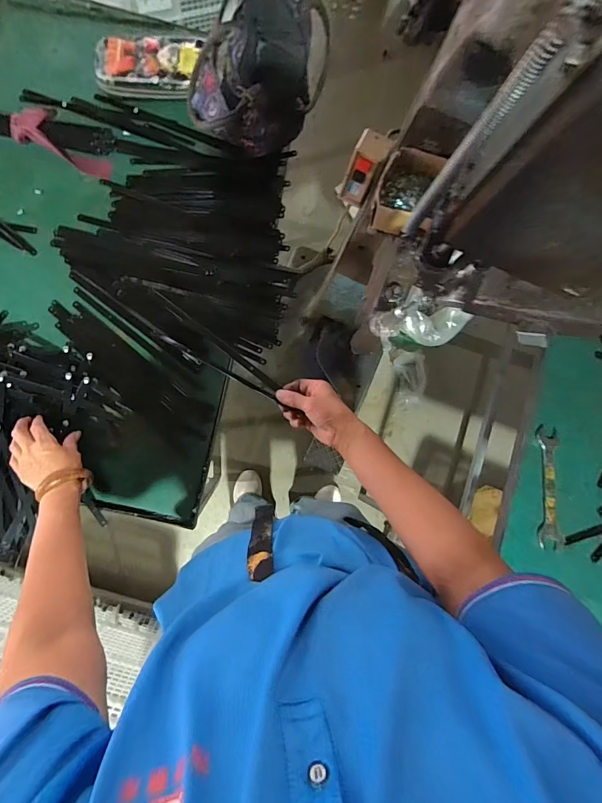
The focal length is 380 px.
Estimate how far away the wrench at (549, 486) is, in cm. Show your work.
Edge pixels: (548, 428), (550, 549)
Physical size across the line of sight ~ 20.5 cm
Size in the image = sqrt((550 - 548)**2 + (549 - 428)**2) = 121 px
Depth = focal length * physical size / size in the image = 380 * 20.5 / 121 = 64.4 cm
